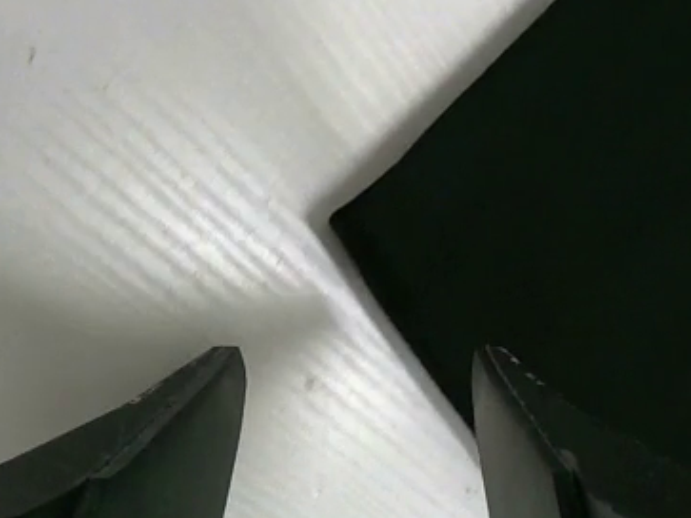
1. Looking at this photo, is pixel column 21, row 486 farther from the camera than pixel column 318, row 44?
no
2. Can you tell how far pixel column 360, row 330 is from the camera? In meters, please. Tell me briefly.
It's about 0.172 m away.
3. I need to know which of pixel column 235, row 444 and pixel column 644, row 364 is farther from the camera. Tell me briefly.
The more distant is pixel column 644, row 364.
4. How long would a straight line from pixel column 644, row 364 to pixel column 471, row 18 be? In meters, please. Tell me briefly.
It's about 0.123 m.
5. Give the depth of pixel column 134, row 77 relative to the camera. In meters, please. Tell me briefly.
Its depth is about 0.139 m.
